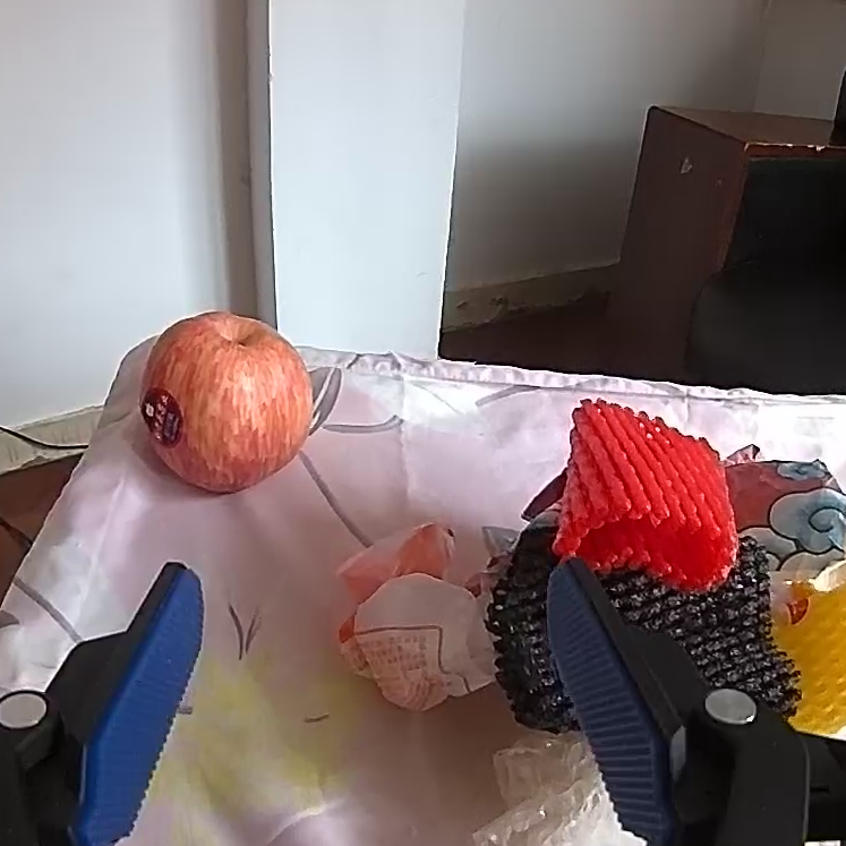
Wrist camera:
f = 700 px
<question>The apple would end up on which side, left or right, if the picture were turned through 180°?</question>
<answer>Right.</answer>
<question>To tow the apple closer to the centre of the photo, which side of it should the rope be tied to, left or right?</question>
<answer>Right.</answer>
